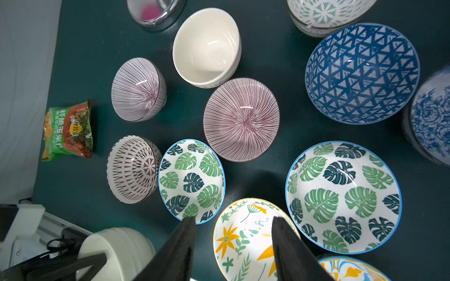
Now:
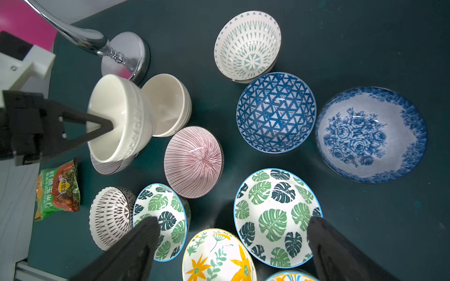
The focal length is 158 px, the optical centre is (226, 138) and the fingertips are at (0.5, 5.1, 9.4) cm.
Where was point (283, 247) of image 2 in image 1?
[334, 231]
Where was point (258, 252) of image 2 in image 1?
[308, 232]
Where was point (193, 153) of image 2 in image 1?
[233, 113]
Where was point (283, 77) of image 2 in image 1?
[376, 31]
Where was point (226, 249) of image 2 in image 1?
[259, 222]
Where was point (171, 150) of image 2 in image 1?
[212, 104]
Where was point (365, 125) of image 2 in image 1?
out of view
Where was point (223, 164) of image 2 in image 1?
[277, 129]
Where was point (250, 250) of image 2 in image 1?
[300, 228]
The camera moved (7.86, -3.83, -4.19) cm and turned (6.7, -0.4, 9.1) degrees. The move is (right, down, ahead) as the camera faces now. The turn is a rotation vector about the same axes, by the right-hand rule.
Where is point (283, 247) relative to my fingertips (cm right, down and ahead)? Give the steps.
Match in image 1: (334, 231)
Lens distortion: small
Corrected for the turn = (334, 231) rotated by (-6.7, 0.4, -9.1) degrees = (360, 238)
Disparity in x = 360 - 283 = 77 px
Pixels from centre = 360 - 226 = 134 px
Depth = (focal length * move right - pixels from centre * move ahead) / disparity = (158 * 7.86 - 134 * (-4.19)) / 77 = (1241.88 - (-561.46)) / 77 = 1803.34 / 77 = 23.4 cm
Right of the camera: about 8.4 cm
Down from the camera: about 15.1 cm
From the fingertips = (right, down, depth) - fingertips = (8.4, 15.1, 23.4) - (0.5, 5.1, 9.4) = (7.9, 10.0, 14.0) cm
If I closed now, would that point be between the fingertips? no
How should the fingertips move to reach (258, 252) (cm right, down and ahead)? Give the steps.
Match in image 1: (308, 232)
Lens distortion: small
Corrected for the turn = (308, 232) rotated by (-6.7, 0.4, -9.1) degrees = (332, 243)
Disparity in x = 332 - 258 = 74 px
Pixels from centre = 332 - 226 = 106 px
Depth = (focal length * move right - pixels from centre * move ahead) / disparity = (158 * 7.86 - 106 * (-4.19)) / 74 = (1241.88 - (-444.14)) / 74 = 1686.02 / 74 = 22.8 cm
Right of the camera: about 4.5 cm
Down from the camera: about 15.4 cm
From the fingertips = (right, down, depth) - fingertips = (4.5, 15.4, 22.8) - (0.5, 5.1, 9.4) = (4.0, 10.3, 13.4) cm
If I closed now, would that point be between the fingertips? no
